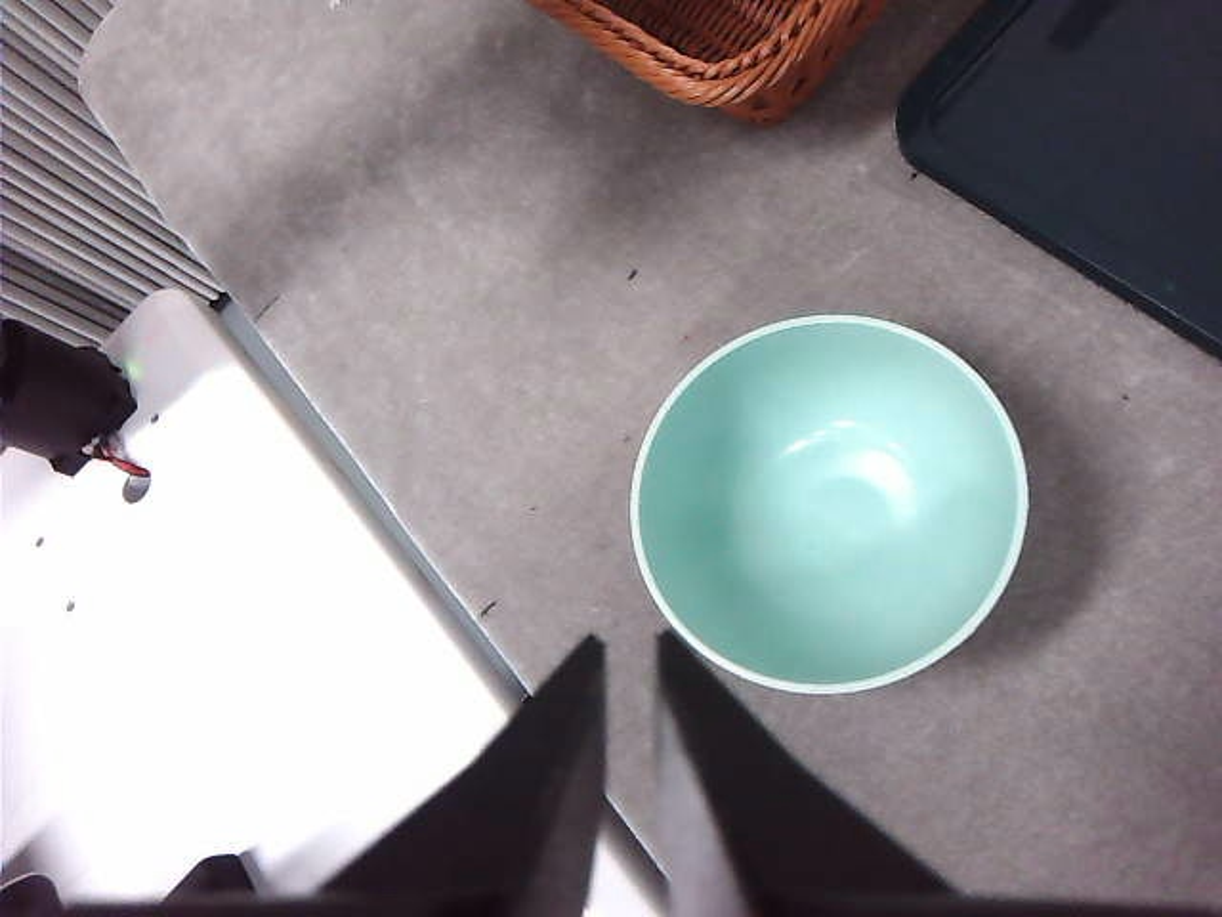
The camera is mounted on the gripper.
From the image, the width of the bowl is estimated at 11.6 cm.
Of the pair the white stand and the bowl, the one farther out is the white stand.
